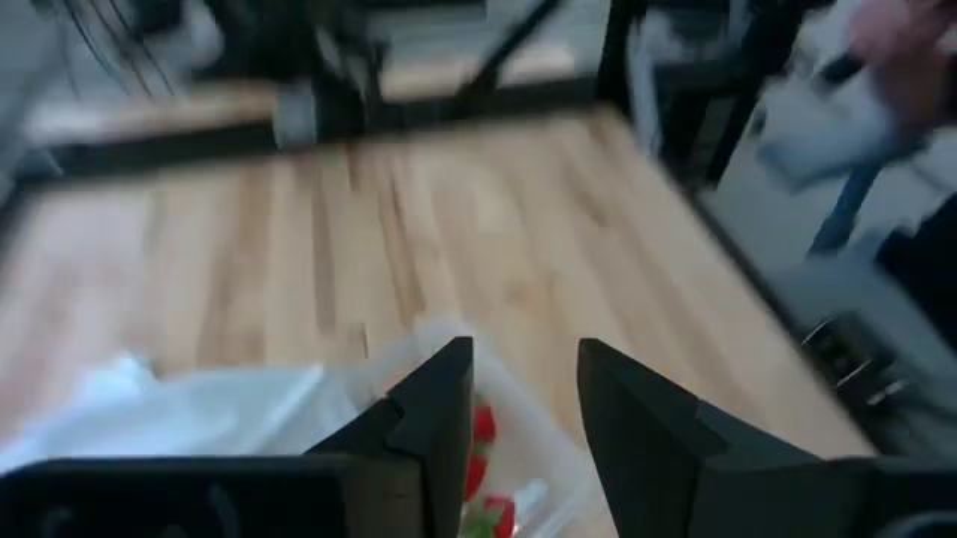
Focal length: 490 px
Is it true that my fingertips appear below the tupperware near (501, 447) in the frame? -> No.
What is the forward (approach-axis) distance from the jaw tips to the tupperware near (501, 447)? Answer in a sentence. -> The axial distance from the jaws to the tupperware near (501, 447) is 0.199 metres.
